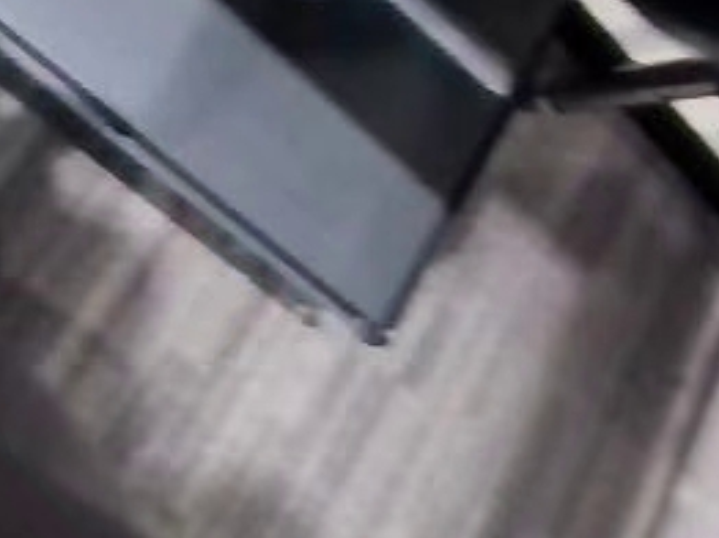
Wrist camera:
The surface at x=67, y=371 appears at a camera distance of 60.4 centimeters.
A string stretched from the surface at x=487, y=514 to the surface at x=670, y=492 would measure 26.5 centimeters.
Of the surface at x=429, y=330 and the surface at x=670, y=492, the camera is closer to the surface at x=429, y=330.
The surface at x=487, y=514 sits 83.9 centimeters from the camera.
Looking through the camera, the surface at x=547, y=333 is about 87.0 centimeters away.
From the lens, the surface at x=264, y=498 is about 70.4 centimeters away.
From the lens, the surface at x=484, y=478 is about 83.4 centimeters away.
